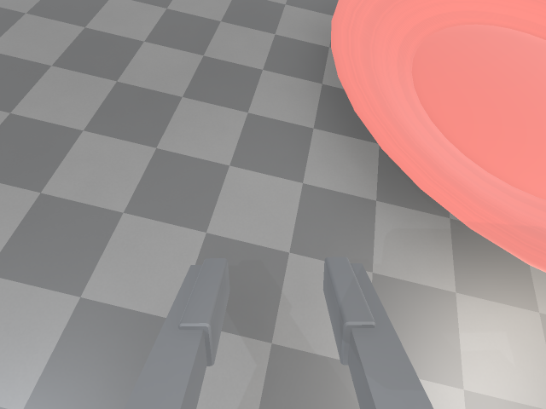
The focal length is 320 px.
Q1. How far away from the viewer does point (95, 74) sit? Give it in cm. No need to be exact.
A1. 16 centimeters, roughly.

Q2. What's the z-distance of the plate seen at (456, 105) from the camera? Give it in cm. No need to be exact.
A2. About 18 centimeters.

Q3. Which has more distance from the camera: point (51, 150) or point (283, 303)?
A3. I'd go with point (51, 150).

Q4. Find the distance between point (223, 256) and the camera. Give it in cm. No need to be exact.
A4. Roughly 12 centimeters.

Q5. Going by depth from the camera, is point (50, 382) the nearer one relative to point (532, 239)?
A5. yes

Q6. Point (286, 287) closer than 7.7 centimeters to the lens?
A6. no

Q7. Distance, the plate seen at (456, 105) to point (50, 382)? Give it in cm. No need to be exact.
A7. Roughly 22 centimeters.

Q8. How far apart are point (223, 256) and point (286, 287) in real space, point to point? Give it in cm. No need to be exact.
A8. They're about 3 centimeters apart.

